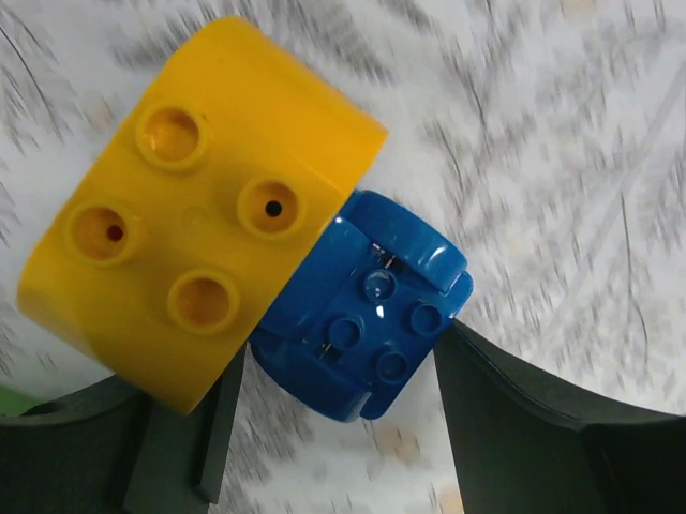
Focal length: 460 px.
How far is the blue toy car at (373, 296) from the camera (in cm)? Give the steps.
Actual size ≈ 5.3 cm
Edge pixels: (300, 399), (426, 223)
Apparent size = √((426 - 300)² + (399 - 223)²) = 216 px
Depth = focal length × actual size / apparent size = 460 × 5.3 / 216 = 11.3 cm
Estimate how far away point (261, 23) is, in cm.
13.2
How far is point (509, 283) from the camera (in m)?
0.148
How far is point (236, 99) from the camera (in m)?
0.067
